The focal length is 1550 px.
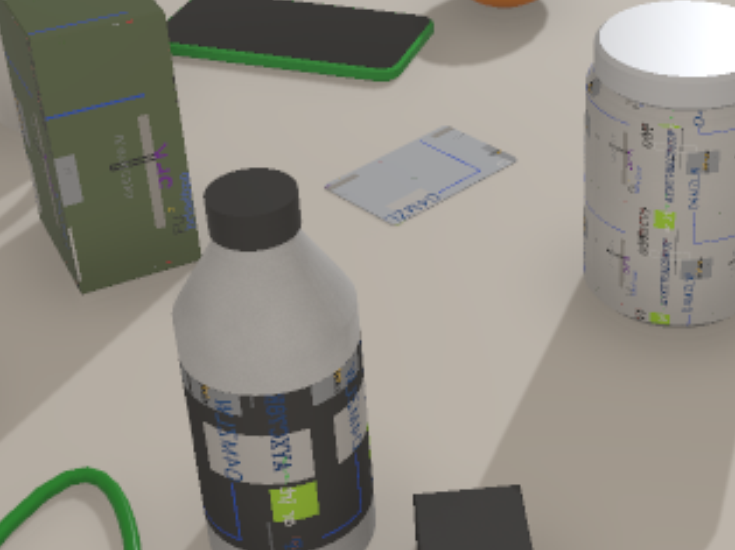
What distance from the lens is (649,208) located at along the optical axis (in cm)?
62.5

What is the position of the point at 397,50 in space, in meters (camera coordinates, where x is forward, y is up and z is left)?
(0.882, 0.128, -0.017)

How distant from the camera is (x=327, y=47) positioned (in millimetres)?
890

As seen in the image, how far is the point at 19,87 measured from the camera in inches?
27.73

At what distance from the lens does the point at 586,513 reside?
0.571 meters

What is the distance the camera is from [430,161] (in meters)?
0.790

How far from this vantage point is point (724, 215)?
0.623 m

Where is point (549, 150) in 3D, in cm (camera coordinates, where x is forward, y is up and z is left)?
(79.4, 6.4, -9.4)

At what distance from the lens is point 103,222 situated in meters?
0.697

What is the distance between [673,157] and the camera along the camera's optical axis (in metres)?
0.607

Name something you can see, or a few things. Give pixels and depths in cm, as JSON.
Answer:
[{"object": "jar", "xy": [682, 161], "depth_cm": 60.8}]
